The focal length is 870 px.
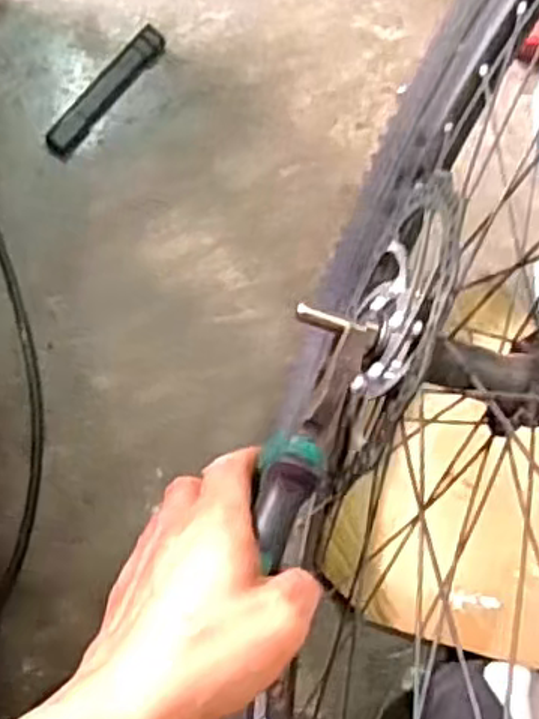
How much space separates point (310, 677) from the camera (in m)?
0.715

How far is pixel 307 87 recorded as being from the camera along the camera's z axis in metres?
0.806

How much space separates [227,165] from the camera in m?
0.788

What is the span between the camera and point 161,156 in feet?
2.555

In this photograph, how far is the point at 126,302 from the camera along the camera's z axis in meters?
0.749

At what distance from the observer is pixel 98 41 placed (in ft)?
2.581

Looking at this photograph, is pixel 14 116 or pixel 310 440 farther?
pixel 14 116

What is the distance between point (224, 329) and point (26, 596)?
0.278 m

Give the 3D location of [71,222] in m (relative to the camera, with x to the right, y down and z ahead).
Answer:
(-0.172, -0.116, 0.754)

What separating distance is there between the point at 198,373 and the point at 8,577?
23.2 centimetres

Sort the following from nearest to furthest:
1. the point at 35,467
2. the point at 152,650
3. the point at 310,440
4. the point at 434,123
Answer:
the point at 152,650 → the point at 310,440 → the point at 434,123 → the point at 35,467

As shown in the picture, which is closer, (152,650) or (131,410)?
(152,650)

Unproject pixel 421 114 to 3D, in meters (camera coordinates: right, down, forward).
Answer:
(0.106, -0.172, 0.646)

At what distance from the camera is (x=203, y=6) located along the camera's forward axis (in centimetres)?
80.3

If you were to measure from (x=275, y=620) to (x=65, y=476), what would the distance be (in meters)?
0.411

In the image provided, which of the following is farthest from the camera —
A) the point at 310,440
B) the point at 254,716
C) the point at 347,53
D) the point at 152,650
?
the point at 347,53

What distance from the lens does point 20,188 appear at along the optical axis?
75.2 cm

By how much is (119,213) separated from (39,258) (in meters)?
0.079

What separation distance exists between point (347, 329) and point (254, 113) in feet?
1.475

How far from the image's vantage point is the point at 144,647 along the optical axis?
0.333 meters

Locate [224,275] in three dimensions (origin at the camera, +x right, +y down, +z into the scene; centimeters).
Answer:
(-4.0, -7.2, 76.6)

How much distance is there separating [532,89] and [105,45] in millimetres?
384

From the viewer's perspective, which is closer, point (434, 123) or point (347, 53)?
point (434, 123)
